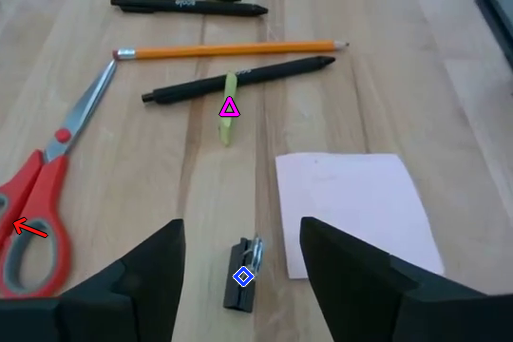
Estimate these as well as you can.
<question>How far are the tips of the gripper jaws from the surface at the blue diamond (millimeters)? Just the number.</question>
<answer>63</answer>
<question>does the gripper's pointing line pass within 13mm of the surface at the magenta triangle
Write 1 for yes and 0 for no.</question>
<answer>0</answer>
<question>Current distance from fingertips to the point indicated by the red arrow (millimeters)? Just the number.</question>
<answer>151</answer>
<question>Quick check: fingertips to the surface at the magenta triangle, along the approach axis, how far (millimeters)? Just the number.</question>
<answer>104</answer>
